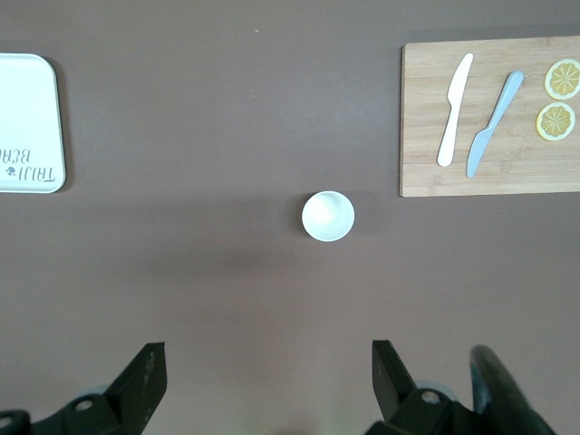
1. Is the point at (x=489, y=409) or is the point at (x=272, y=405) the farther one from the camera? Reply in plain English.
The point at (x=272, y=405), I'd say.
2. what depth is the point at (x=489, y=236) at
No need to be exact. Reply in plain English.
The point at (x=489, y=236) sits about 60 centimeters away.
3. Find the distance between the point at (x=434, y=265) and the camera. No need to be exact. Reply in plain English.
It's about 61 centimeters away.
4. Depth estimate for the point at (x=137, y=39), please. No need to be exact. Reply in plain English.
Somewhere near 55 centimeters.
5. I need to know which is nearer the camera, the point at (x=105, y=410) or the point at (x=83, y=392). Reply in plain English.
The point at (x=105, y=410) is closer to the camera.
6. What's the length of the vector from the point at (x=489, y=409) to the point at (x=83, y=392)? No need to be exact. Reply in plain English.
Roughly 77 centimeters in a straight line.
